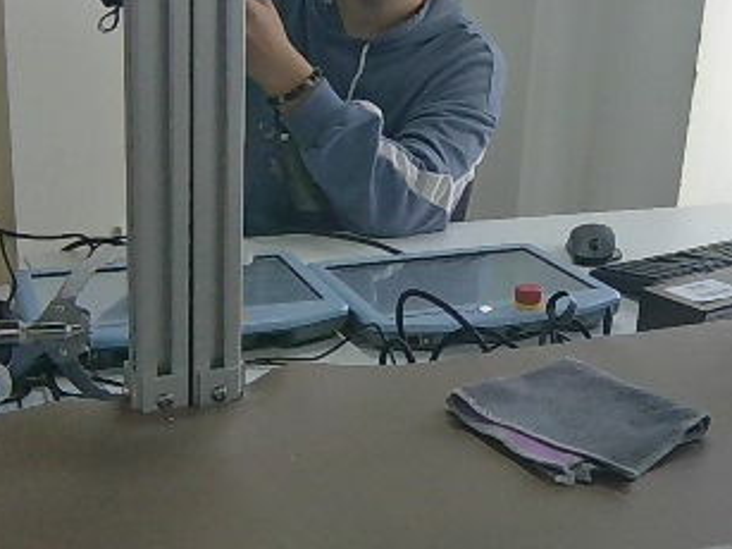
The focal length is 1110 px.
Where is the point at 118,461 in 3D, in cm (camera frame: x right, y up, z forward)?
(-13.4, -10.2, 62.2)

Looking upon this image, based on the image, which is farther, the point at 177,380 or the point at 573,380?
the point at 573,380

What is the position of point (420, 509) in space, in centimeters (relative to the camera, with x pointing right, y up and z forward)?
(2.9, -12.4, 58.4)

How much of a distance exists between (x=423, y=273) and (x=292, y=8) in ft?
1.640

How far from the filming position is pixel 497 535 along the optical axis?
0.559m

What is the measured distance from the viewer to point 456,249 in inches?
51.97

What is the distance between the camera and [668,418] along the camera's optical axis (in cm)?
67.9

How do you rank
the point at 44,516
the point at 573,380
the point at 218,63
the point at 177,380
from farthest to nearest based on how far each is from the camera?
1. the point at 573,380
2. the point at 177,380
3. the point at 218,63
4. the point at 44,516

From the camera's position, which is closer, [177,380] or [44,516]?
[44,516]

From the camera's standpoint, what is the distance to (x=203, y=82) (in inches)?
25.04

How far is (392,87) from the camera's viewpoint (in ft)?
5.160

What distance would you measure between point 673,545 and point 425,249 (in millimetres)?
885

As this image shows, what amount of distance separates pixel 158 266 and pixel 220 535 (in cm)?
17.4

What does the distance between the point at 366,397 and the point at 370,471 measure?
10.0 cm

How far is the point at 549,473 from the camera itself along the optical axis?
2.038ft

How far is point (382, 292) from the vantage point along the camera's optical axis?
3.855 ft

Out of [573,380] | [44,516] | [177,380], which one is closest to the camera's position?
[44,516]

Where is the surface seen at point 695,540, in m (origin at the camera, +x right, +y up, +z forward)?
(0.170, -0.138, 0.558)

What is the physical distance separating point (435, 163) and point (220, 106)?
0.845 meters

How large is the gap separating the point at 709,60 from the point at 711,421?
176.5 cm

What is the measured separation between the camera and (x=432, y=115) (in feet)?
5.097

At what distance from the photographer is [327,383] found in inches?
28.97
